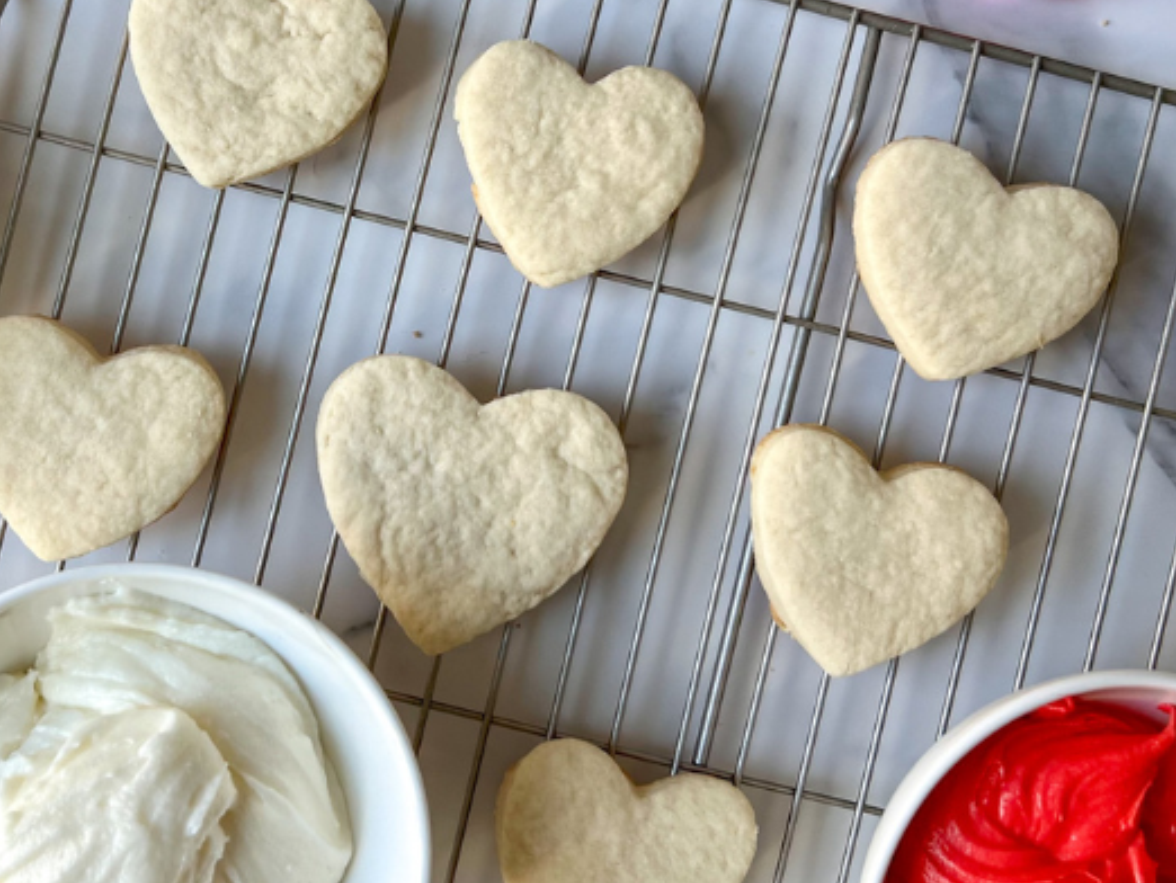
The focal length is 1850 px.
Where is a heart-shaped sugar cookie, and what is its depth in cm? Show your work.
Location: (462, 494)
Edges: (318, 449), (602, 534)
Span in pixels = sqrt((602 - 318)**2 + (534 - 449)**2) = 296 px
True span ~ 6.2 cm
Depth = focal length * true span / span in pixels = 1850 * 6.2 / 296 = 38.8 cm
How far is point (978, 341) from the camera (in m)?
0.387
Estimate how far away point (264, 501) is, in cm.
40.2
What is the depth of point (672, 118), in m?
0.387
